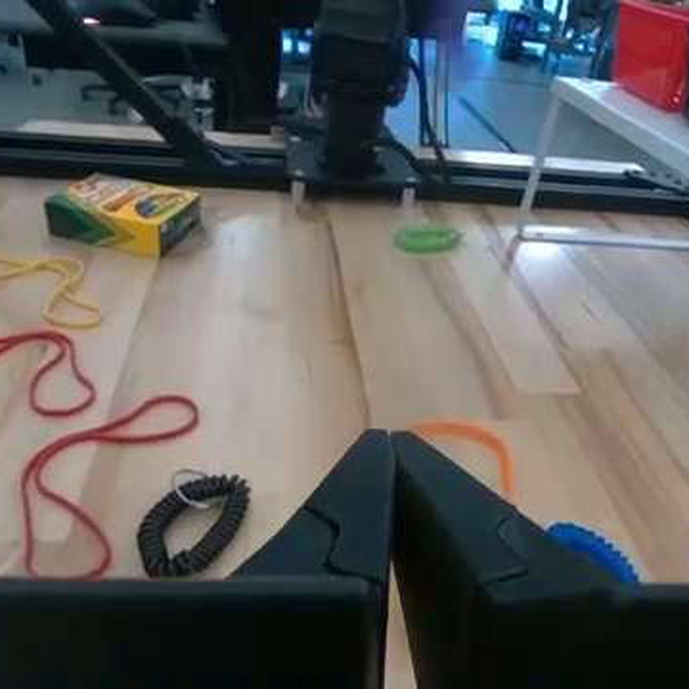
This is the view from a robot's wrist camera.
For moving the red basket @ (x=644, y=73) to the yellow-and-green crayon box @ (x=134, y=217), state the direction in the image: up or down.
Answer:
down
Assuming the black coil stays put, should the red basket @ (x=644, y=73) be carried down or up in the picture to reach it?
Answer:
down
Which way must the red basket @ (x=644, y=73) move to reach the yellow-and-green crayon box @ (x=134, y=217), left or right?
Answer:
left
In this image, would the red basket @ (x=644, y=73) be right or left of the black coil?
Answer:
right
